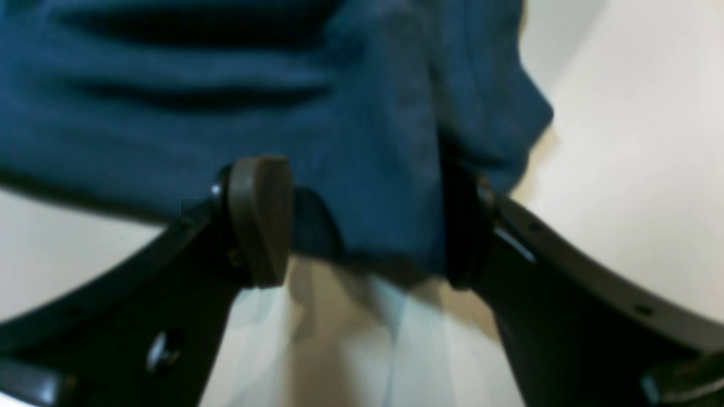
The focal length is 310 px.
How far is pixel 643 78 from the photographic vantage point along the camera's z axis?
14.7 centimetres

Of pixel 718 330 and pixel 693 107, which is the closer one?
pixel 718 330

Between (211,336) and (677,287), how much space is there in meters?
0.174

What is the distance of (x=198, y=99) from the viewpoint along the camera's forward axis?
12.3 centimetres

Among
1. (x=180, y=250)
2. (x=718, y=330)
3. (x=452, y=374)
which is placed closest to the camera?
(x=718, y=330)

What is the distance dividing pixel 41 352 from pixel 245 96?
103 mm

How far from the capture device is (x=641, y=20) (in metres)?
0.155

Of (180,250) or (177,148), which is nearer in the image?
(180,250)

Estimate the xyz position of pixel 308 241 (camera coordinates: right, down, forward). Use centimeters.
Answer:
(-1.9, 1.3, 11.1)

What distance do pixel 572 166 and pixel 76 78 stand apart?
0.680 ft

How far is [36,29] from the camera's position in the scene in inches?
4.83

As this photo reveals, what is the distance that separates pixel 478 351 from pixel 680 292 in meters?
0.090

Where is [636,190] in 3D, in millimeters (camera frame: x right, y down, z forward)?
(119, -6, 134)

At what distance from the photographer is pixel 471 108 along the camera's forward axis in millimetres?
119

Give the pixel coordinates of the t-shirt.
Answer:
[367,169]

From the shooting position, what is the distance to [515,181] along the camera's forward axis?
0.118 metres

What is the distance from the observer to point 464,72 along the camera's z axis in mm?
123

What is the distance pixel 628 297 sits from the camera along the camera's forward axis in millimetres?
53
